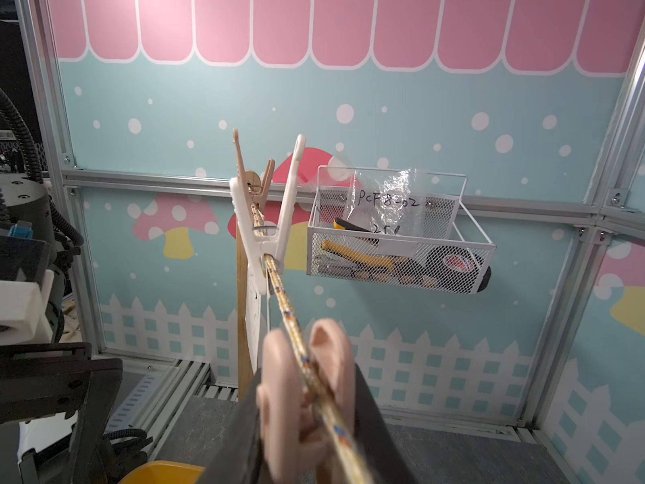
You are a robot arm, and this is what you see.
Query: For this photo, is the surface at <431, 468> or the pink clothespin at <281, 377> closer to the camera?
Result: the pink clothespin at <281, 377>
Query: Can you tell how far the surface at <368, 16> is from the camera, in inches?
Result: 17.6 inches
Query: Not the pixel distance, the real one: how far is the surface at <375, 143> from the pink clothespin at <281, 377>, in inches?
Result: 19.4 inches
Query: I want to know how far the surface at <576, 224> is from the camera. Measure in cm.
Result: 50.4 centimetres
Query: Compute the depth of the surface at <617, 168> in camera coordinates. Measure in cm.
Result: 47.3 centimetres
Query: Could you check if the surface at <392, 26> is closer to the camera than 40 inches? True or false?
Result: true
